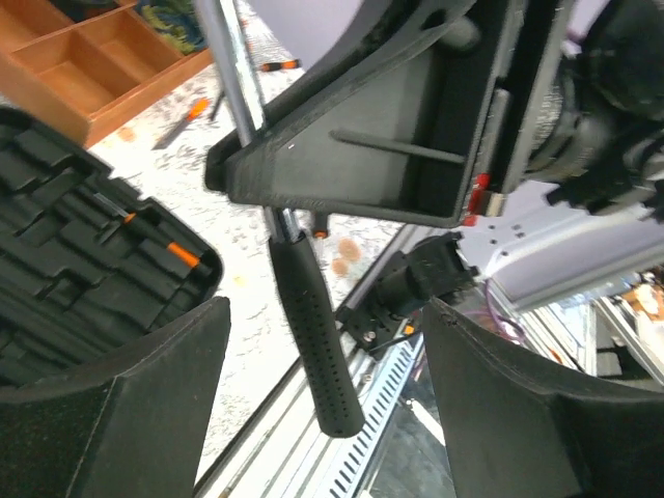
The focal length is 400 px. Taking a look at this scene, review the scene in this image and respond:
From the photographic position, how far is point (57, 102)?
1.217 ft

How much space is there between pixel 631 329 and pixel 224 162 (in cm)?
143.7

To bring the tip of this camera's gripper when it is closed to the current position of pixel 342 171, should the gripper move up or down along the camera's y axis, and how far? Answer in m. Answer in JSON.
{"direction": "up", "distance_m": 0.045}

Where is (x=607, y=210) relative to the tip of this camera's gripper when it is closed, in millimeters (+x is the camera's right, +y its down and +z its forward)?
(170, -46, 94)

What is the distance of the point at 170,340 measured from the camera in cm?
10.0

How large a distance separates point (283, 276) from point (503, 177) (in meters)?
0.086

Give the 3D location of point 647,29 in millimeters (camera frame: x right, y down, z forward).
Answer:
(125, -90, 160)

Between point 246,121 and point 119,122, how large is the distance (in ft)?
1.330

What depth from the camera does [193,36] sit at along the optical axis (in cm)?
51.9

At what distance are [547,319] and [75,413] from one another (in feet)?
3.305

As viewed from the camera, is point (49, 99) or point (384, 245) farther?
point (384, 245)

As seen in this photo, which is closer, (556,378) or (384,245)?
(556,378)

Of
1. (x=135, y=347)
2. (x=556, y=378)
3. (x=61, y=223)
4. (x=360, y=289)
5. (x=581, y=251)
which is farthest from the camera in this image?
(x=581, y=251)

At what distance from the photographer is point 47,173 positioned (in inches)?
14.22

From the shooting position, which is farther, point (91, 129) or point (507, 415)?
point (91, 129)

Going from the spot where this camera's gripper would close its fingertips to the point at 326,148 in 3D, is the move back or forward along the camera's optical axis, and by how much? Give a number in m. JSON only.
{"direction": "back", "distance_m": 0.029}

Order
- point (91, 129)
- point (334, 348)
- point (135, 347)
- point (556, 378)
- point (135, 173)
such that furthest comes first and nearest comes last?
point (135, 173)
point (91, 129)
point (334, 348)
point (135, 347)
point (556, 378)

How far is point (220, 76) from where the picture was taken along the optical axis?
0.104 m

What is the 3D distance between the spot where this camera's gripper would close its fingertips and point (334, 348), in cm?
2.0

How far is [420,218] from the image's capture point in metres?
0.140

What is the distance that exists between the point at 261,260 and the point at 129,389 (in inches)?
16.41

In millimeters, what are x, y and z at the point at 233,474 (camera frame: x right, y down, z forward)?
(-91, 198, 361)

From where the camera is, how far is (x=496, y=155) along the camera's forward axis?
0.146m

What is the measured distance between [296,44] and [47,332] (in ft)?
2.210

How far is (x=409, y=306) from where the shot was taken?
0.545 metres

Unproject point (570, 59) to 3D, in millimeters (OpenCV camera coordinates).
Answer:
(106, -88, 179)

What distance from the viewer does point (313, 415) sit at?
1.438 feet
